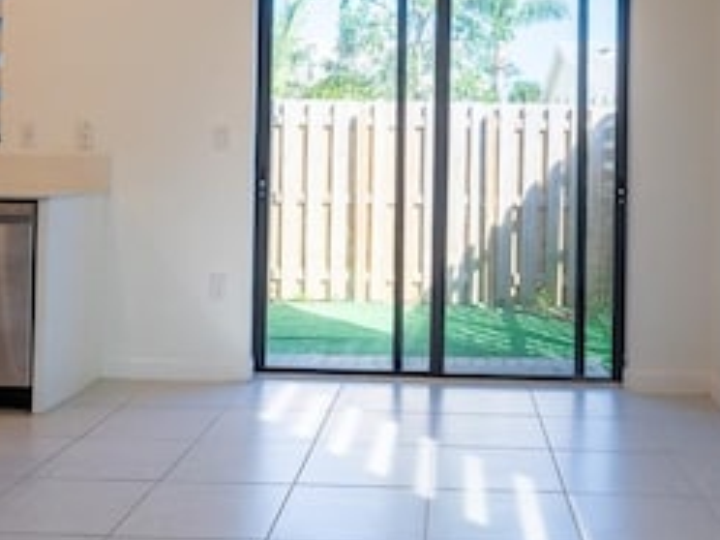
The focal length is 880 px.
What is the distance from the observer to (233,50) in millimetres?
4118

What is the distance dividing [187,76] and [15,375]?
149 cm

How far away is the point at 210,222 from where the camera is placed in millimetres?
4233

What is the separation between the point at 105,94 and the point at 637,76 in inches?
99.0

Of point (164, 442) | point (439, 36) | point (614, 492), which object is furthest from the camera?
point (439, 36)

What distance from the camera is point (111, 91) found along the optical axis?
4186mm

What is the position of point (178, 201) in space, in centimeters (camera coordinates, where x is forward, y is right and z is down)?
(423, -85, -34)

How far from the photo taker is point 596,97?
4125 millimetres

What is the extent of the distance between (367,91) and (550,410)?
172 centimetres

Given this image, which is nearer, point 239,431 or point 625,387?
point 239,431

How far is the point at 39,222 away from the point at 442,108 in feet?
6.12

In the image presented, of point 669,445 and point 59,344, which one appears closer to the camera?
point 669,445

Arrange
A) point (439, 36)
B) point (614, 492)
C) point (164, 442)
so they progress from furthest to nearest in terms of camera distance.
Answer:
point (439, 36)
point (164, 442)
point (614, 492)

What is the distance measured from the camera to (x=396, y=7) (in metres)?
4.15

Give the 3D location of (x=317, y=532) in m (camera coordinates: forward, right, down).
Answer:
(2.56, -0.11, 0.71)

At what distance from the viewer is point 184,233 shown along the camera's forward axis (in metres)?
4.25

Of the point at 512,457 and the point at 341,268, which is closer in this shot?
the point at 512,457

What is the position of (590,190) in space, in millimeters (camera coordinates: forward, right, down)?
(4195, 1130, -395)

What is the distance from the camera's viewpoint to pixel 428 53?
13.7ft

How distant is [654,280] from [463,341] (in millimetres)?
966

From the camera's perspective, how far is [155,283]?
4300 millimetres

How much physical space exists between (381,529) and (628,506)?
0.76m

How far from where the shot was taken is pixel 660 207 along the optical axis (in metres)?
4.04
